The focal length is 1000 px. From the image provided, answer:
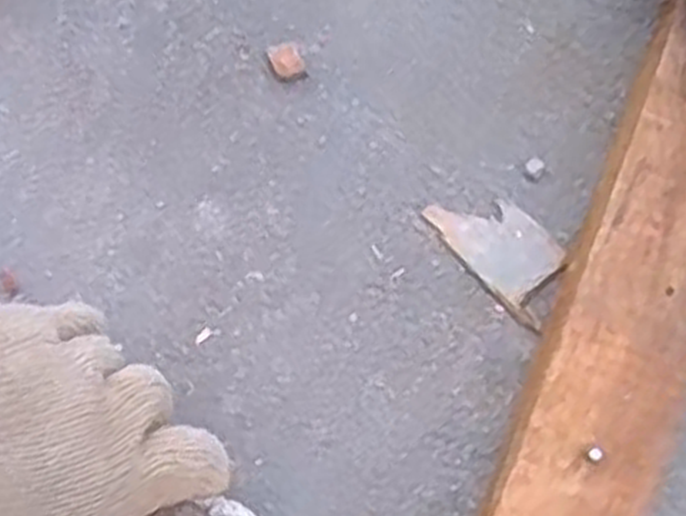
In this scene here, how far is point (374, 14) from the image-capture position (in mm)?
440

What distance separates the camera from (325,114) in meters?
0.430

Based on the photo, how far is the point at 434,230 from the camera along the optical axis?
1.384 feet

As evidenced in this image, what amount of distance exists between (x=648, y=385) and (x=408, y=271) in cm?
10.3

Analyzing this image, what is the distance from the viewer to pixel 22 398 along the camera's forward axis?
291mm

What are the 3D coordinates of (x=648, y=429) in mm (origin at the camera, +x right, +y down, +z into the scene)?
(113, 64, 378)

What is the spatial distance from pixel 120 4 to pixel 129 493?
23.0 cm

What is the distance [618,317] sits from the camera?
38.4 cm

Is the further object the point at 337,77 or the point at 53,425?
the point at 337,77

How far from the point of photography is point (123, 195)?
423 millimetres

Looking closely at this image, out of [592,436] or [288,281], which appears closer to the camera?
[592,436]

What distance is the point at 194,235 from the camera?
0.420 metres

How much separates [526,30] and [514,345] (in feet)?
0.445

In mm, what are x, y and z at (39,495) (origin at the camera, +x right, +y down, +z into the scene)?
(-88, 69, 283)

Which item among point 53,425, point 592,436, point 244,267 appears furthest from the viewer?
point 244,267

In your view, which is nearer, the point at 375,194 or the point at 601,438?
the point at 601,438

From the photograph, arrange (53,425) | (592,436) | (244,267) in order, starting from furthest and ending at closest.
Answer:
(244,267) → (592,436) → (53,425)

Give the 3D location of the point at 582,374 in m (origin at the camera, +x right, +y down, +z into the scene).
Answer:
(0.089, 0.043, 0.380)

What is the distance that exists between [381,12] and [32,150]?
16.2 cm

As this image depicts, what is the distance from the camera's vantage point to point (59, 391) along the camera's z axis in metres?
0.298

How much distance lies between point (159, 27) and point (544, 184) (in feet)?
0.583

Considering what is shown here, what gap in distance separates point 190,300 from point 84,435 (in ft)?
0.415

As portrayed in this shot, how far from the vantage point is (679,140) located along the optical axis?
395 millimetres
